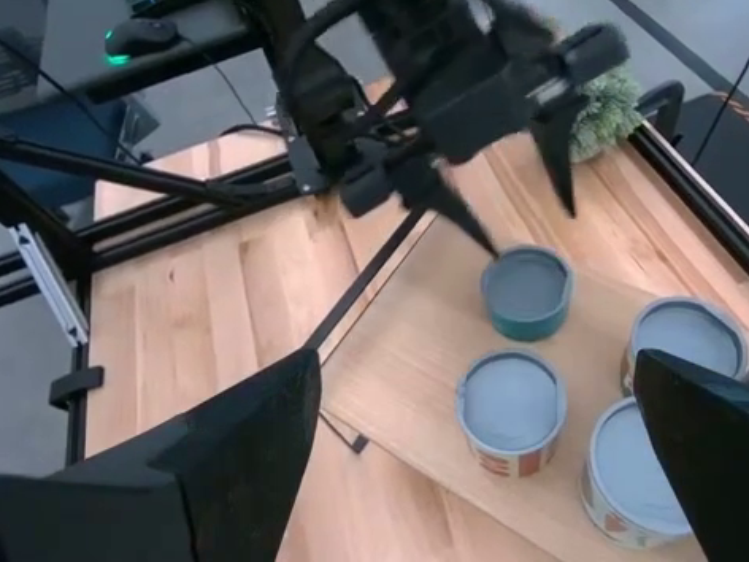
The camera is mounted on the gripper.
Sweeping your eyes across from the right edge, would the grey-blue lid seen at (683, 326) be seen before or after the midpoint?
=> before
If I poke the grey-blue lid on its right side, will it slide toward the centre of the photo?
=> yes
